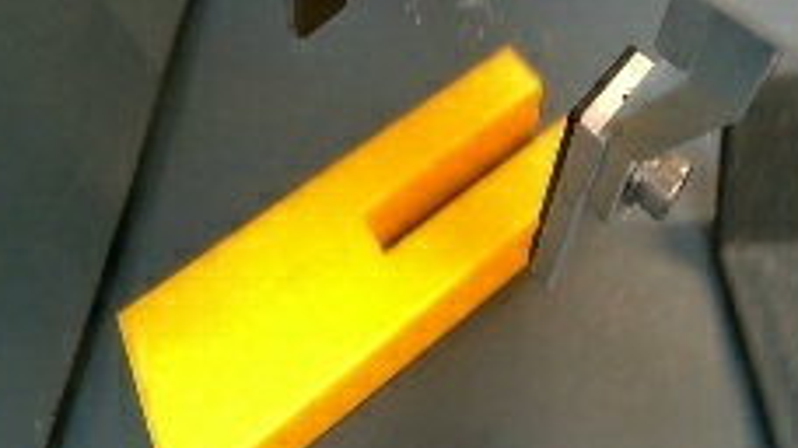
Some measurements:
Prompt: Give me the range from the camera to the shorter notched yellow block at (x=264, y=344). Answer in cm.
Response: 15.5 centimetres.

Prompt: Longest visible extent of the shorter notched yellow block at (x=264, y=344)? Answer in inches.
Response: 5.9 inches.

